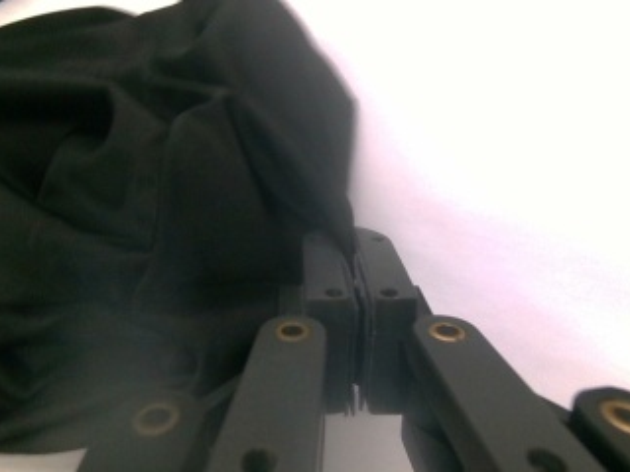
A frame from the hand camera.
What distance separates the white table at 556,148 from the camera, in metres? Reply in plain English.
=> The z-distance from the camera to the white table at 556,148 is 0.179 m.
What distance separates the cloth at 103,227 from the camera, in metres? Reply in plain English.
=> The z-distance from the camera to the cloth at 103,227 is 0.155 m.
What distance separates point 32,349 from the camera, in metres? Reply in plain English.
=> The z-distance from the camera to point 32,349 is 0.129 m.
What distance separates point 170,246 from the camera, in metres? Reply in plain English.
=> The z-distance from the camera to point 170,246 is 0.131 m.
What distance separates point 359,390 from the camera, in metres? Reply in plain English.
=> The z-distance from the camera to point 359,390 is 0.086 m.
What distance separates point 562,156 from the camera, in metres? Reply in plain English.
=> The z-distance from the camera to point 562,156 is 0.176 m.
